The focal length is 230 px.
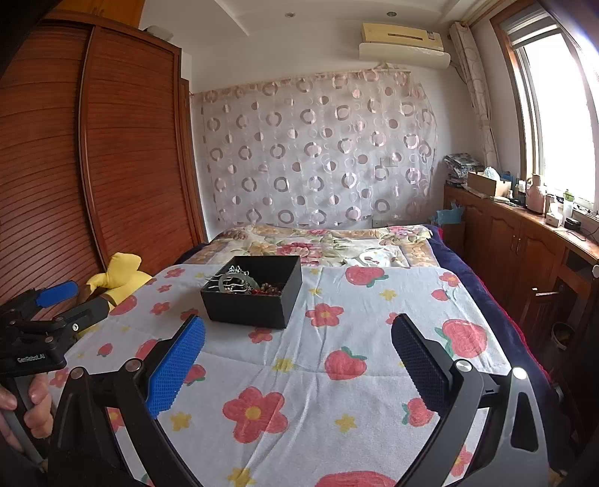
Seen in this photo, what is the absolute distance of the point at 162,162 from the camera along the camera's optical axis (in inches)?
41.38

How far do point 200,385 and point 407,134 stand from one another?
2.24 metres

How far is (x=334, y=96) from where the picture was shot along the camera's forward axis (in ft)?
5.64

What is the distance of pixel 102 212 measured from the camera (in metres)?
0.69

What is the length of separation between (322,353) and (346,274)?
0.20 metres

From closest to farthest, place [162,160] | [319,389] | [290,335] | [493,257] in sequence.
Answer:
[319,389], [290,335], [162,160], [493,257]

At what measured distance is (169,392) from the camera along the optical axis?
0.07 metres

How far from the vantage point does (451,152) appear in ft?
5.63

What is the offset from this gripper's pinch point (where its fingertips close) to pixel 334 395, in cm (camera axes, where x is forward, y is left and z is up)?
(7.5, -3.7, -11.1)

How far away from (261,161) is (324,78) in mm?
1015

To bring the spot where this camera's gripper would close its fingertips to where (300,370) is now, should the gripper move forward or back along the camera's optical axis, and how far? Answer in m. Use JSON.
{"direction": "forward", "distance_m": 0.112}

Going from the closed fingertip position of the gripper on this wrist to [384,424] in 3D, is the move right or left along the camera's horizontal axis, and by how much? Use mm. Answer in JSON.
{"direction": "right", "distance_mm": 80}

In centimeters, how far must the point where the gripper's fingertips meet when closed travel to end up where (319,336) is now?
17.9

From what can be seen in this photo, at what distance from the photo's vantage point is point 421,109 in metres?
1.61

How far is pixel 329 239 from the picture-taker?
4.481 feet

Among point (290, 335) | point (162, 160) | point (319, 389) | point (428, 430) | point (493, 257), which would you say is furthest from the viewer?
point (493, 257)

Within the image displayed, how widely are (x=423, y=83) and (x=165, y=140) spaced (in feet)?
7.28

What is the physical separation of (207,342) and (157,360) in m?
0.25

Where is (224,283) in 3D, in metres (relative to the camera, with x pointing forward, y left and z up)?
(0.364, 0.122, -0.050)

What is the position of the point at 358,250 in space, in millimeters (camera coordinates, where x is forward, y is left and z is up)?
(1186, -318, 12)

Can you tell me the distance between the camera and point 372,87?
5.302 feet

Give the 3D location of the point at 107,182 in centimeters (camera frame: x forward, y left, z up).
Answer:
(69.3, 81.2, 29.9)

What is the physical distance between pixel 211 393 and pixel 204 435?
0.06 meters

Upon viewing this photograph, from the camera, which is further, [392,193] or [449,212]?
[392,193]

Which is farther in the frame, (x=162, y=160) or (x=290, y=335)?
(x=162, y=160)

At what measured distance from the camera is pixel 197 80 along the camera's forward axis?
1786 mm

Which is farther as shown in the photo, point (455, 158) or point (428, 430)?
point (455, 158)
